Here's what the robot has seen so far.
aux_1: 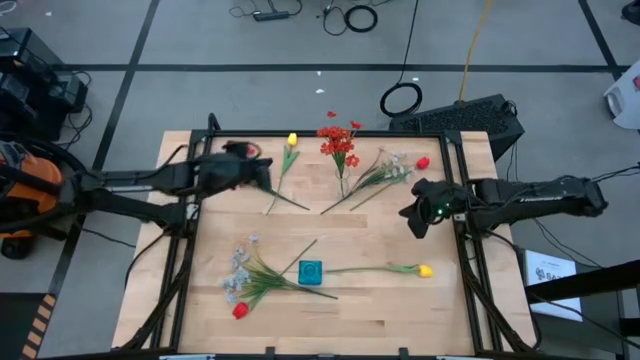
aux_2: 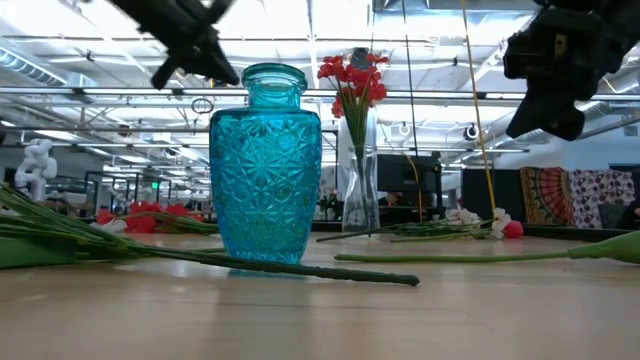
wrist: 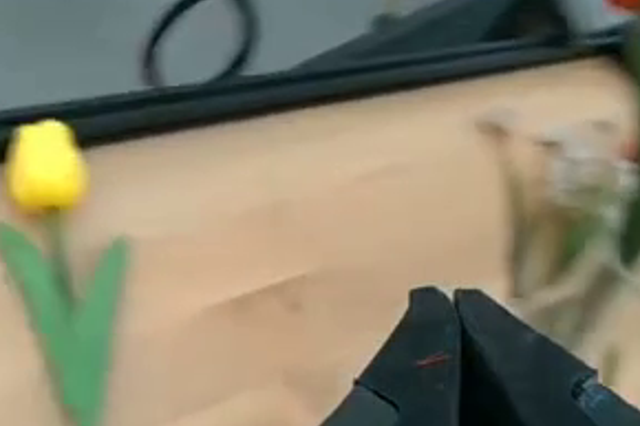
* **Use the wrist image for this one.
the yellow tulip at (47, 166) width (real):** 3.7 cm.
